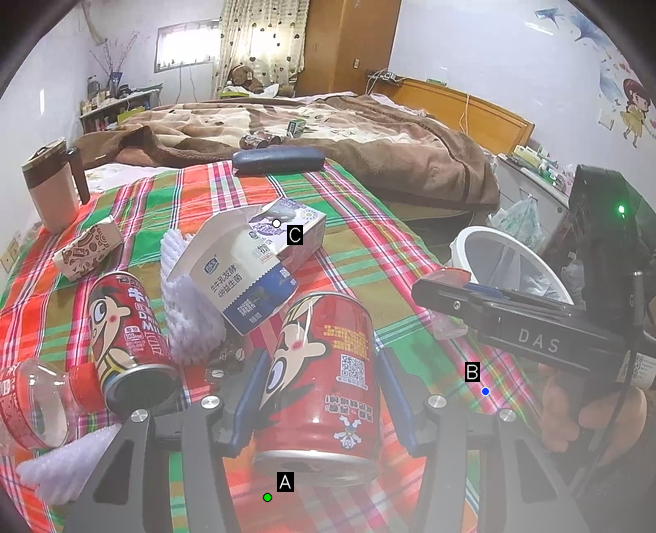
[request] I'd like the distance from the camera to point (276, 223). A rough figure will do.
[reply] 19 cm.
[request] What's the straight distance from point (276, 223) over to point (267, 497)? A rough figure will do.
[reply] 19 cm.
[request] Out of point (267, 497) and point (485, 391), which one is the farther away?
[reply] Point (485, 391).
